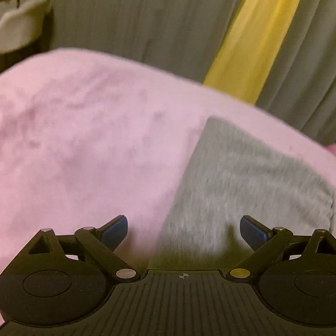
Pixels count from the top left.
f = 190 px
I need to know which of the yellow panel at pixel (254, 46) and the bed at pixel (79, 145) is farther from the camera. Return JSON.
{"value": "yellow panel"}
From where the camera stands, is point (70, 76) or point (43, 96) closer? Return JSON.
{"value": "point (43, 96)"}
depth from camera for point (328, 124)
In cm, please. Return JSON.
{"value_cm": 100}
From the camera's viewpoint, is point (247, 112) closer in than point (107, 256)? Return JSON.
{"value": false}
